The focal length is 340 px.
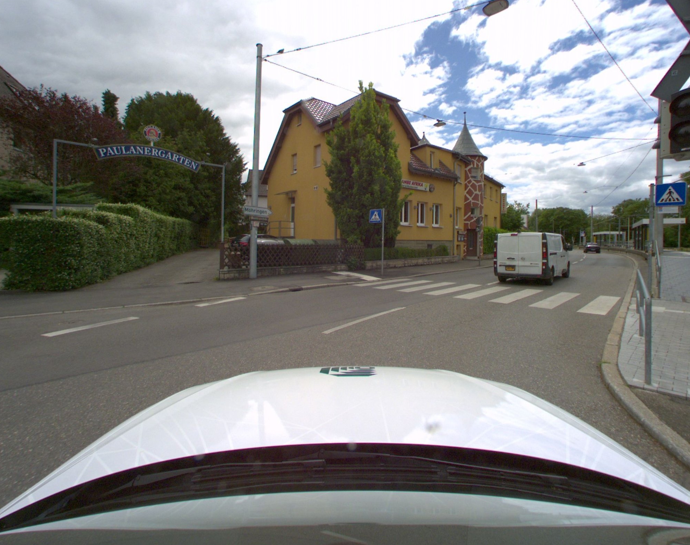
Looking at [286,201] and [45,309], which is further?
[286,201]

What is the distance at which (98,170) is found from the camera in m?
16.0

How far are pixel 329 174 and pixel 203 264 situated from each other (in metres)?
7.70

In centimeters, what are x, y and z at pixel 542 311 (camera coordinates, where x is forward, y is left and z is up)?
(772, -444, -84)

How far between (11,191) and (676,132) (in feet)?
60.2

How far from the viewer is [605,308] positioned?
26.3 feet

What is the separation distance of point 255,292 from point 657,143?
9.30 meters

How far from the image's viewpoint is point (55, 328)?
601 cm

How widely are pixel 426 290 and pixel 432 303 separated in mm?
2610

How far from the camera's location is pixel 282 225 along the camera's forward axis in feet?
77.5

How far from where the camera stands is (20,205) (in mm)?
12514

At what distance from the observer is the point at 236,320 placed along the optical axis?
6.78 metres

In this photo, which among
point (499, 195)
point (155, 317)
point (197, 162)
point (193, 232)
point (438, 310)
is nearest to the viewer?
point (155, 317)

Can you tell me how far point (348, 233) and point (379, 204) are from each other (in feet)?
6.98

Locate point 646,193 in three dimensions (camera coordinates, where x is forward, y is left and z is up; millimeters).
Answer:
(9149, -8327, 2167)

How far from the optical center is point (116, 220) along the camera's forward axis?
11.6 m

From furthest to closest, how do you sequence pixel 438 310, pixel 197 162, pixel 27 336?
pixel 197 162 > pixel 438 310 > pixel 27 336

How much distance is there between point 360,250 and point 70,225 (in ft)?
37.0

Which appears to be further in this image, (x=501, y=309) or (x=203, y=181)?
(x=203, y=181)

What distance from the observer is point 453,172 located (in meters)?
23.8

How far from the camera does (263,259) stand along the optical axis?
13000mm

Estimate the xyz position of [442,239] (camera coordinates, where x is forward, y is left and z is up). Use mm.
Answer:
(23621, -6904, 2341)

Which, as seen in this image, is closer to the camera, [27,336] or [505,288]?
[27,336]
